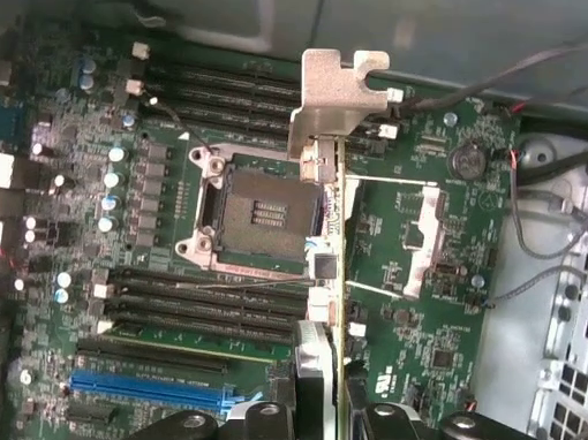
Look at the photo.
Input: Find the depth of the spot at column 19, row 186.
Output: 248 mm
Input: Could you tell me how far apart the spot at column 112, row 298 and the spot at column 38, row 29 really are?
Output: 162 mm
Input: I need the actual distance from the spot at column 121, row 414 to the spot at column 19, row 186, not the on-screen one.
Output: 147 mm
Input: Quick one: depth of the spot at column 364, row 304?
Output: 277 mm
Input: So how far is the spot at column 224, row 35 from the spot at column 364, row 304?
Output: 179 mm
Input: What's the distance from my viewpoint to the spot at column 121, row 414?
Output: 272 mm
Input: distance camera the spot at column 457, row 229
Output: 278 mm
